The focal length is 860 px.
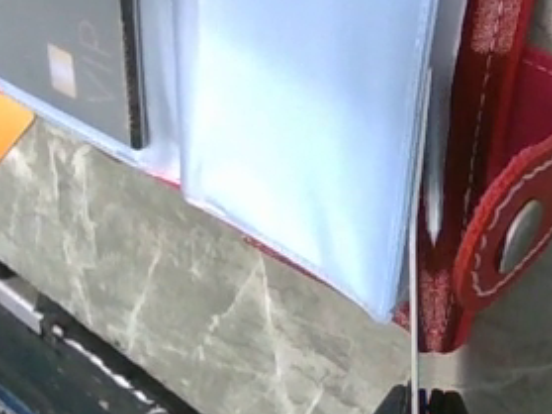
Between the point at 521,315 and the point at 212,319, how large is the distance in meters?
0.100

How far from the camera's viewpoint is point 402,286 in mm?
160

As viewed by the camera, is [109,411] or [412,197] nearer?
[412,197]

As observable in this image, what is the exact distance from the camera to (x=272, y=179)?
17.7 centimetres

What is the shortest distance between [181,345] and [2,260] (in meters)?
0.094

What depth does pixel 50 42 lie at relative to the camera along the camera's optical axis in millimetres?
213

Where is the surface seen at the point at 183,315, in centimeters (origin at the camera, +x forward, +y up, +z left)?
(24.3, -3.0, 2.4)

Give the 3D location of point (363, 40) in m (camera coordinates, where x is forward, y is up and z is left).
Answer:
(0.147, 0.028, -0.015)

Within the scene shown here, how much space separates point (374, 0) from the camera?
14.2 centimetres

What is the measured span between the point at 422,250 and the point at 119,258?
126 mm

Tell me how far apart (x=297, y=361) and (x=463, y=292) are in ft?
0.292

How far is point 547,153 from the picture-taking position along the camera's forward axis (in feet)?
0.368

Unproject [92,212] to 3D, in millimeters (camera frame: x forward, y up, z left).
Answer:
(257, -2, 50)

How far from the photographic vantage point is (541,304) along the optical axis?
0.148 meters

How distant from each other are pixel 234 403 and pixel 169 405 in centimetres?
3.8

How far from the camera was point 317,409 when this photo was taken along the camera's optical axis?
0.697ft

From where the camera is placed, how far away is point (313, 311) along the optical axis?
0.199 metres

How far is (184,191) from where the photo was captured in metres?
0.202
